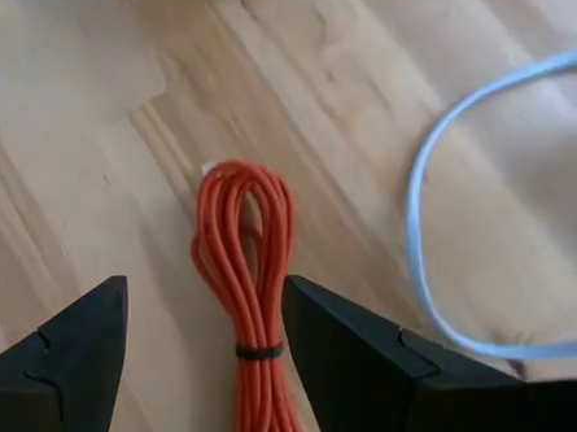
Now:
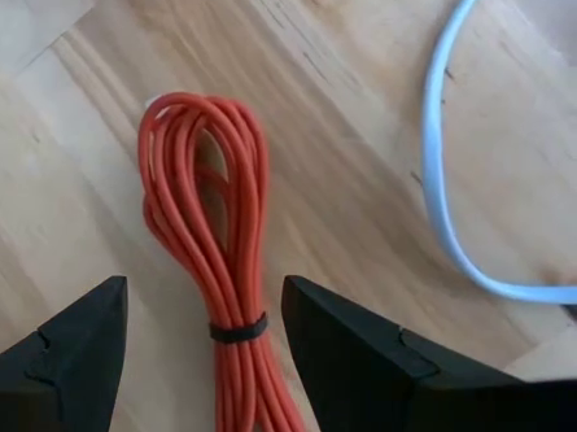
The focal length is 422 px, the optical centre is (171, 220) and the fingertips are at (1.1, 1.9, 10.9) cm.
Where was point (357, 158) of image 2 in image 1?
[357, 229]
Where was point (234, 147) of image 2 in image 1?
[271, 204]
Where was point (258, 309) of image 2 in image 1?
[279, 333]
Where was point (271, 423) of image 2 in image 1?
out of view
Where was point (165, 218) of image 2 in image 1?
[213, 252]
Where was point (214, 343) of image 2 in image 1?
[238, 360]
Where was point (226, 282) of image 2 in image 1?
[256, 310]
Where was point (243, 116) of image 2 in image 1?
[280, 182]
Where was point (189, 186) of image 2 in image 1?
[235, 230]
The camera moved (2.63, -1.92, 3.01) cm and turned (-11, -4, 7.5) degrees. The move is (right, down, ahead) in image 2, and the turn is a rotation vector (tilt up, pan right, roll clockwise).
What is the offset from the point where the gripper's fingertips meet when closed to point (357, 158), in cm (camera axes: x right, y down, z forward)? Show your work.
In image 1: (357, 229)
Lens distortion: small
Without the rotation = (357, 229) rotated by (11, 4, -7.5) degrees = (392, 118)
Parallax in y = 118 - 158 = -40 px
Pixels from centre = 118 - 220 = -102 px
Depth = (focal length × move down - pixels from centre × move ahead) / parallax = (422 × (-1.92) - (-102) × 3.01) / (-40) = (-810.24 - (-307.02)) / (-40) = -503.22 / (-40) = 12.6 cm
Right of the camera = (x - centre x) × depth / focal length = (357 - 171) × 12.6 / 422 = 5.6 cm
Down from the camera = (y - centre y) × depth / focal length = (158 - 220) × 12.6 / 422 = -1.9 cm
From the fingertips = (right, down, depth) - fingertips = (5.6, -1.9, 12.6) - (1.1, 1.9, 10.9) = (4.5, -3.8, 1.7) cm
Between the fingers? no
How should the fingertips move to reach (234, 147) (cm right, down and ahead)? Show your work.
In image 1: (271, 204)
Lens distortion: small
Without the rotation = (271, 204) rotated by (11, 4, -7.5) degrees = (298, 105)
Parallax in x = 298 - 234 = 64 px
Pixels from centre = 298 - 171 = 127 px
Depth = (focal length × move right - pixels from centre × move ahead) / parallax = (422 × 2.63 - 127 × 3.01) / 64 = (1109.86 - 382.27) / 64 = 727.59 / 64 = 11.4 cm
Right of the camera = (x - centre x) × depth / focal length = (234 - 171) × 11.4 / 422 = 1.7 cm
Down from the camera = (y - centre y) × depth / focal length = (147 - 220) × 11.4 / 422 = -2.0 cm
From the fingertips = (right, down, depth) - fingertips = (1.7, -2.0, 11.4) - (1.1, 1.9, 10.9) = (0.6, -3.9, 0.5) cm
Between the fingers? no
